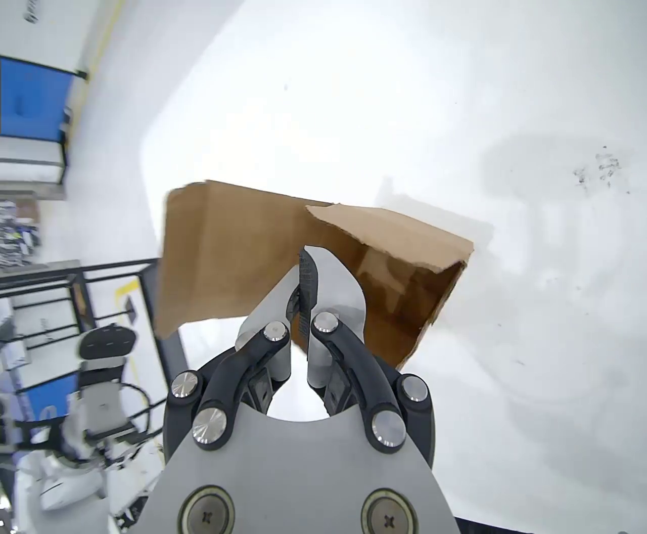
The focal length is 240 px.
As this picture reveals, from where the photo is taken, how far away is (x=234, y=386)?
6.7 cm

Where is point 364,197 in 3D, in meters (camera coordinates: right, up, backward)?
(0.058, 0.063, -0.224)

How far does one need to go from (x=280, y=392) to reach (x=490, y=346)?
269 millimetres

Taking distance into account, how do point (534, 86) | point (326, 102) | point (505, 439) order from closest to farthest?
1. point (534, 86)
2. point (505, 439)
3. point (326, 102)

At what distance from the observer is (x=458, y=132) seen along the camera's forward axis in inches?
6.65

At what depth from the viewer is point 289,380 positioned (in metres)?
0.33

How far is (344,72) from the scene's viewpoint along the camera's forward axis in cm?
21.5

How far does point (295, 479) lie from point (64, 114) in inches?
160.59

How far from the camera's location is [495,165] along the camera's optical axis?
0.519ft

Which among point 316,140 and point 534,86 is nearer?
point 534,86

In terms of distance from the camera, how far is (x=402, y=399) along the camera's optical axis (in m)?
0.07

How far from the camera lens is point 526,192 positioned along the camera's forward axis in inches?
5.90

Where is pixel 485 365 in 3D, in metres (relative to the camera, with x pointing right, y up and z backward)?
(0.146, -0.079, -0.182)

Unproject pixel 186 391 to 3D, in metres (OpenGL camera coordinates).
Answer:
(-0.032, -0.035, -0.070)

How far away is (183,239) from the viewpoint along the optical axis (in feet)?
0.37

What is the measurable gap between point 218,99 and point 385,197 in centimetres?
27.8

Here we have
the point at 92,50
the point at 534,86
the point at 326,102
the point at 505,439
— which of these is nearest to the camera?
the point at 534,86

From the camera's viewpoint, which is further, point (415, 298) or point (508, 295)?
point (415, 298)

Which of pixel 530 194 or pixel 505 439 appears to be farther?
pixel 505 439

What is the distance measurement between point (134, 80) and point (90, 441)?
2.56 metres

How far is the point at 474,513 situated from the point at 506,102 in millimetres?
341

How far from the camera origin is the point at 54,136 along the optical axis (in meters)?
2.79

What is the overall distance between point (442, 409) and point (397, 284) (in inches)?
4.65
